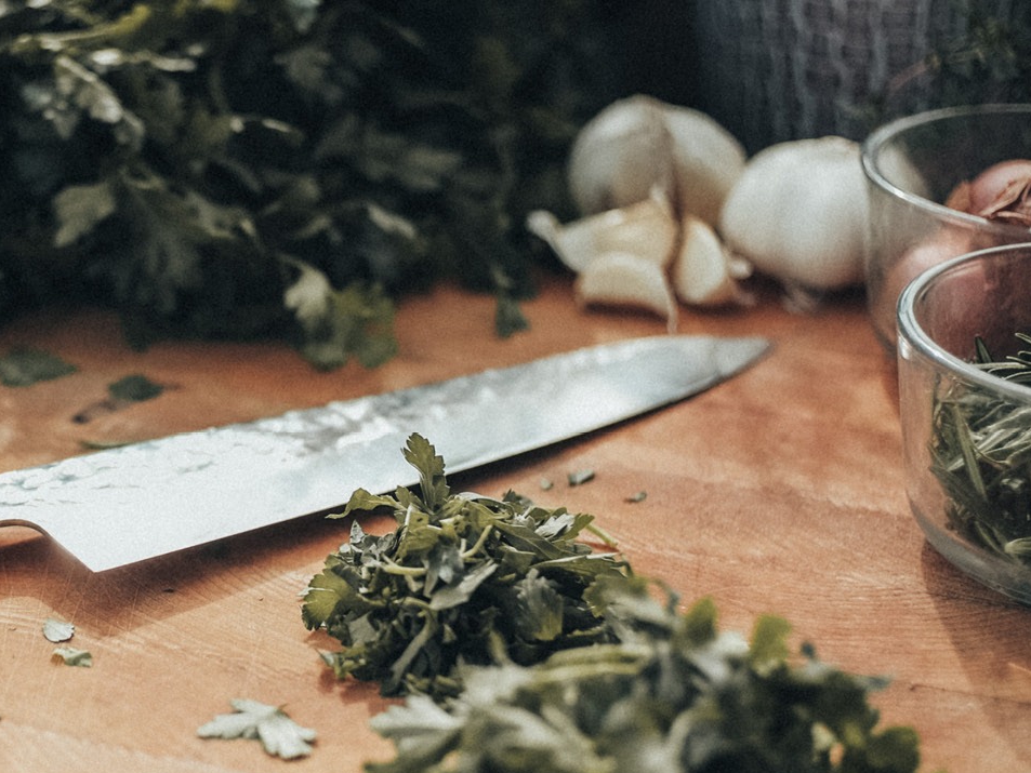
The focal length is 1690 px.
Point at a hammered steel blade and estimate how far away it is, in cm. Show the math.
Location: (344, 449)
Edges: (1, 517), (767, 349)
Size in pixels = sqrt((767 - 1)^2 + (517 - 349)^2) = 784 px
True size ≈ 18.7 cm
Distance from the camera = focal length * true size / size in pixels = 1690 * 18.7 / 784 = 40.3 cm
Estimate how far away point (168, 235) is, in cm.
46.2
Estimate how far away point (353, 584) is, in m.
0.35
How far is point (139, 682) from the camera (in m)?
0.35
